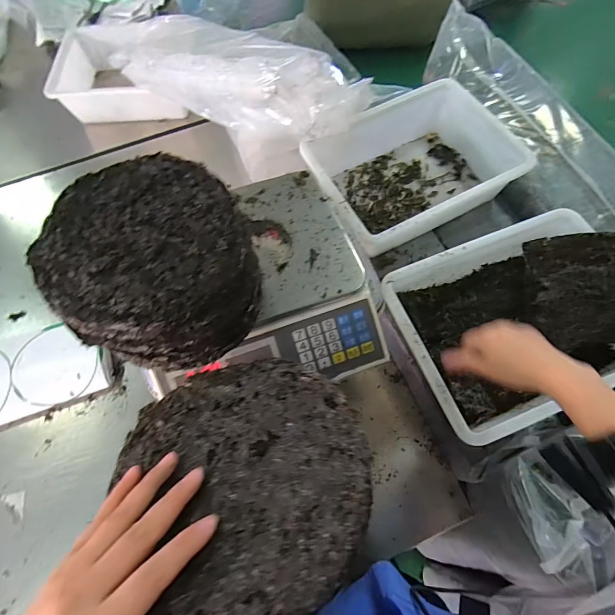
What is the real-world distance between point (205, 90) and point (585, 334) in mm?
810

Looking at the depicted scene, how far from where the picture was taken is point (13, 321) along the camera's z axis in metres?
0.792

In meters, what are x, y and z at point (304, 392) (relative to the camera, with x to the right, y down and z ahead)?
(-0.002, 0.069, 0.300)

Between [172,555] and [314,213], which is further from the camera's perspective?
[314,213]

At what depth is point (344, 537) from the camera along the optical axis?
0.212 m

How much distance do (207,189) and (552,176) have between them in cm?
69.8

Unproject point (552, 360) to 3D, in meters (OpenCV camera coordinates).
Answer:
(0.252, 0.055, 0.381)

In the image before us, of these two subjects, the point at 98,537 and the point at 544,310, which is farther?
the point at 544,310

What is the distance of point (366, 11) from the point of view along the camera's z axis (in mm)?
1947

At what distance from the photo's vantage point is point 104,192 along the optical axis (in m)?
0.393

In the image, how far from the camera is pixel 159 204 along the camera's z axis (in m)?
0.382

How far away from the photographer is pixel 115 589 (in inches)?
8.22

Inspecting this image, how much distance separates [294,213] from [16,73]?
1248 millimetres

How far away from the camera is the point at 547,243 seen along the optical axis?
632 mm

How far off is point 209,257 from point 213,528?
22.7 centimetres

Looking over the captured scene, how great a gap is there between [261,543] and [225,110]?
0.766 m

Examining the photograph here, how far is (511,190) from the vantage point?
750 mm

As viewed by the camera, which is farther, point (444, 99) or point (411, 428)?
point (444, 99)

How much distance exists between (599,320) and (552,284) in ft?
0.267

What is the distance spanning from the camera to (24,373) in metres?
0.705

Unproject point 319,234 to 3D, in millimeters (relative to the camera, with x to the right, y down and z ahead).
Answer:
(18, -108, 550)

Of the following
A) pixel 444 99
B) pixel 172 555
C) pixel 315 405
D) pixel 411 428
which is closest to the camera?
pixel 172 555

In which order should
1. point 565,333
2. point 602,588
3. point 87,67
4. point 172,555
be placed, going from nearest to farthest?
1. point 172,555
2. point 602,588
3. point 565,333
4. point 87,67
